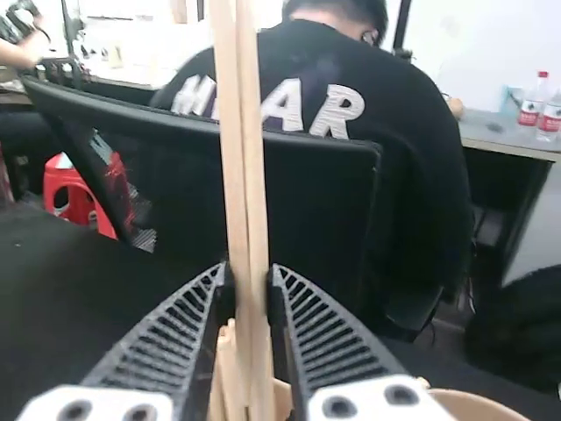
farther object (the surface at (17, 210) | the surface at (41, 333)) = surface at (17, 210)
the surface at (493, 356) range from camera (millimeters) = 1170
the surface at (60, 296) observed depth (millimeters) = 449
